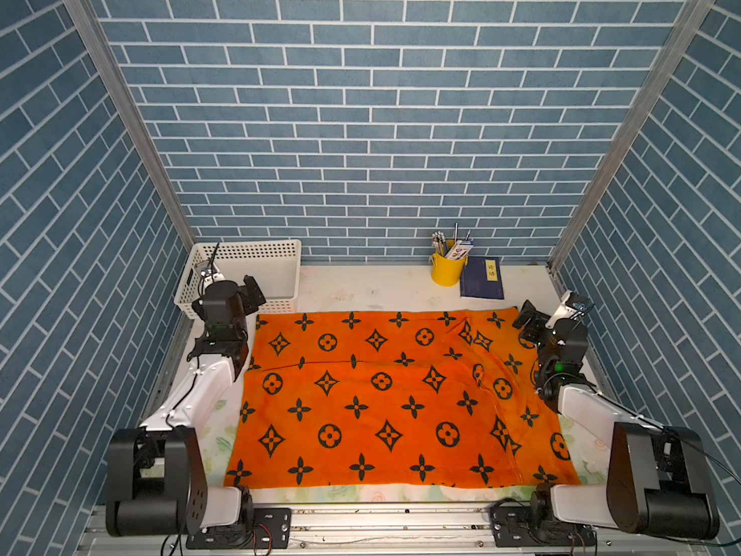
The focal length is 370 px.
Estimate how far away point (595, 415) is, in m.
0.56
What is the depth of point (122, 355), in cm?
86.3
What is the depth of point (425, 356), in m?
0.99
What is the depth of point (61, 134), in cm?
69.3
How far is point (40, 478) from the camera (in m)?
0.64
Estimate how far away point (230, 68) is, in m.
0.82
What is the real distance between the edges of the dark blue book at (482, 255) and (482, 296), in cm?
16.8
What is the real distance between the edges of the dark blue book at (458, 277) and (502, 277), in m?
0.14
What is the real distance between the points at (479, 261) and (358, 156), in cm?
53.7
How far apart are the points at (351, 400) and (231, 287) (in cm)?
43.4
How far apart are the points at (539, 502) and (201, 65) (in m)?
1.11
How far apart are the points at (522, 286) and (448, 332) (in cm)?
34.0
